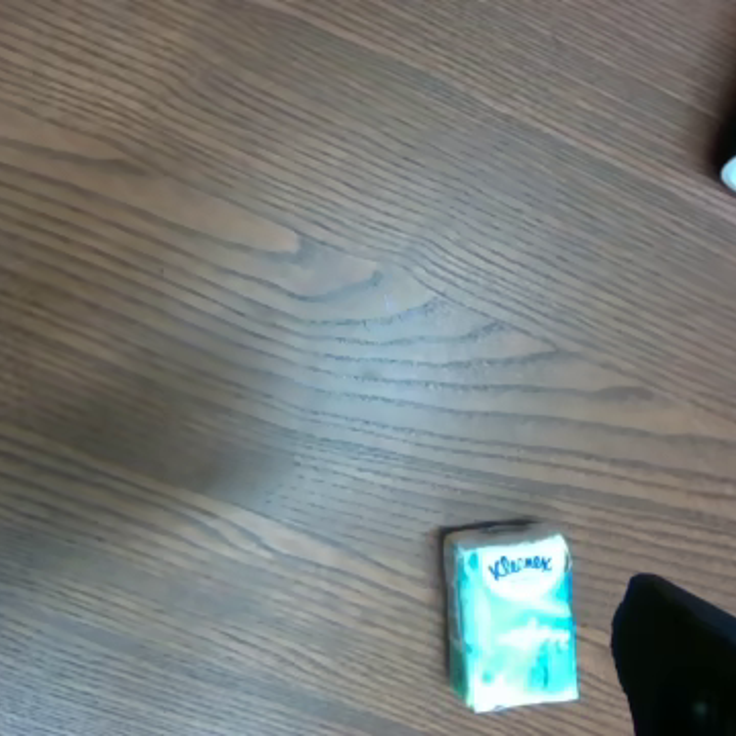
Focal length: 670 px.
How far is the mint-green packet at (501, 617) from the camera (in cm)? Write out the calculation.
Physical size ≈ 5.1 cm
Endpoints: (449, 621), (570, 614)
Size in the image = √((570 − 449)² + (621 − 614)²) = 121 px
Distance = focal length × physical size / size in the image = 670 × 5.1 / 121 = 28.2 cm
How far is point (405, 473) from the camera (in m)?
0.305
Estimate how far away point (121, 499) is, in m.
0.288
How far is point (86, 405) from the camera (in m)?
0.284
